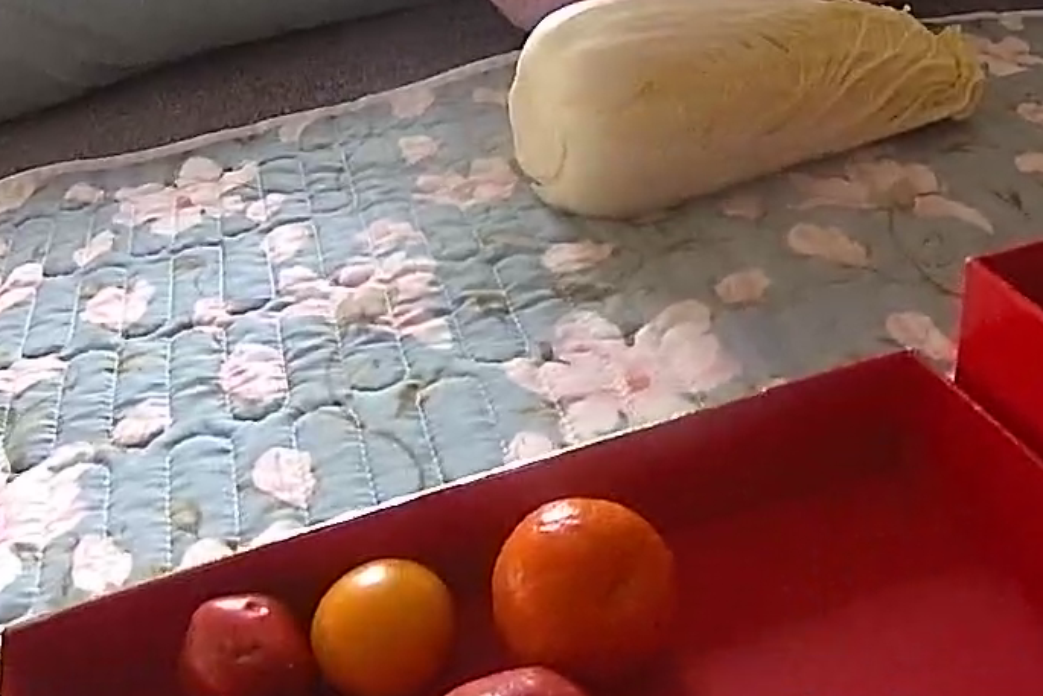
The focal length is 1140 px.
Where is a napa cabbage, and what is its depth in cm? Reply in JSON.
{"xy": [740, 89], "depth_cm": 39.6}
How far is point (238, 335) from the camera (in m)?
0.38
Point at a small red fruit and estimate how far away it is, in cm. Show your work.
Pixel: (245, 654)
Opposite edges: (183, 645), (316, 665)
Span in the image = √((316 - 183)² + (665 - 645)²) = 134 px
True span ≈ 3.0 cm
Distance = focal length × true span / span in the image = 1140 × 3.0 / 134 = 25.5 cm
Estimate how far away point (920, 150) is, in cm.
43.6
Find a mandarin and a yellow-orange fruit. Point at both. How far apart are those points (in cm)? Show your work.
Mandarin: at (583, 567), depth ≈ 23.6 cm
Yellow-orange fruit: at (382, 629), depth ≈ 24.3 cm
Gap in the image plane ≈ 4.5 cm
Depth gap = 24.3 - 23.6 = 0.7 cm
Distance = √(gap in the image plane² + depth gap²) = √(4.5² + 0.7²) = 4.6 cm
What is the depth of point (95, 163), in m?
0.53
